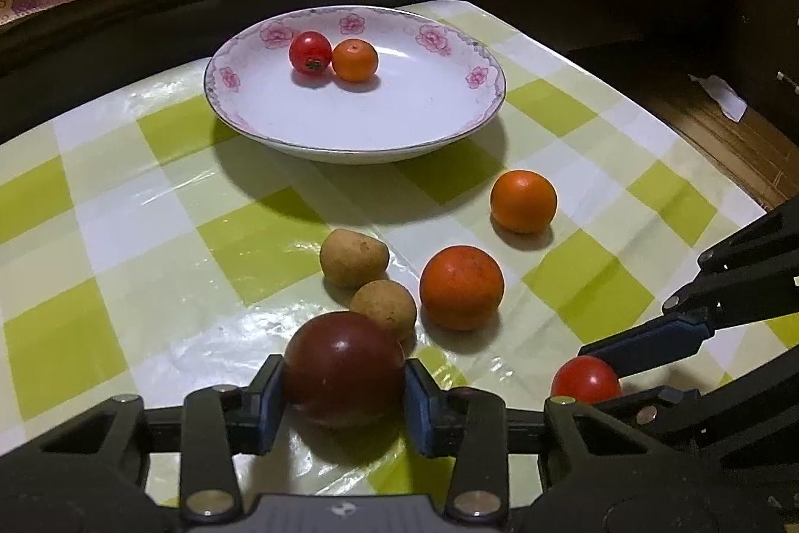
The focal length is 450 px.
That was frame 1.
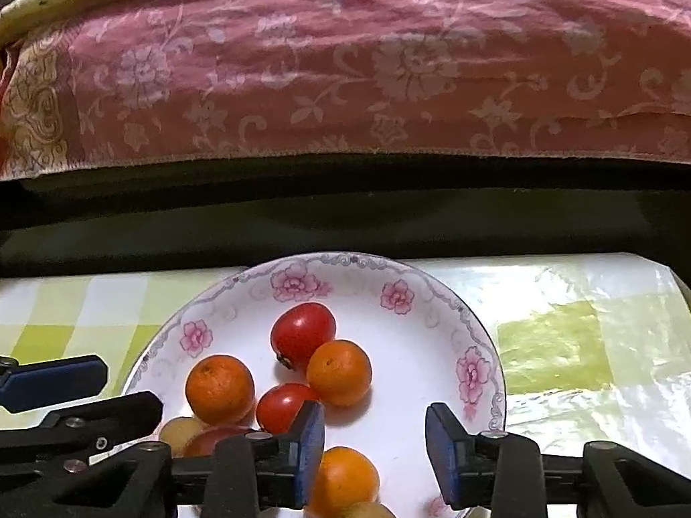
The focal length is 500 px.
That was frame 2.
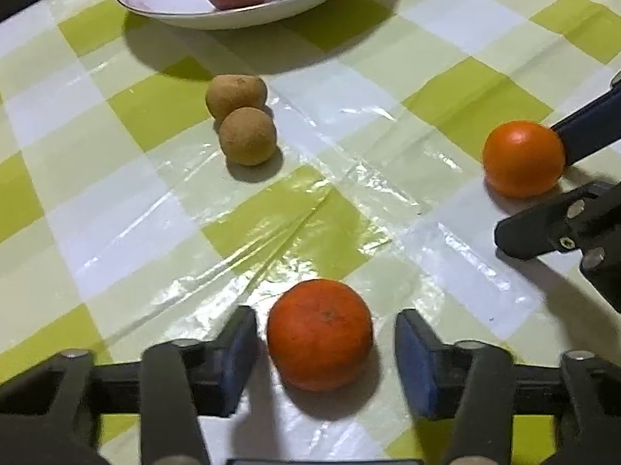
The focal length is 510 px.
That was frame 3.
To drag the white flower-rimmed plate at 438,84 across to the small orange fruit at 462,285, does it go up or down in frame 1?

down

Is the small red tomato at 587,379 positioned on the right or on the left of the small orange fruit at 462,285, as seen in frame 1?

right

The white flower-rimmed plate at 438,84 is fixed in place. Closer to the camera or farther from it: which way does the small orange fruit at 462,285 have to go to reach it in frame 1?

farther

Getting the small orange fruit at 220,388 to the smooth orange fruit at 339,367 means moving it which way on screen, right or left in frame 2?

right

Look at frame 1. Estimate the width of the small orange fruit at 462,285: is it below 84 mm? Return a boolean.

true

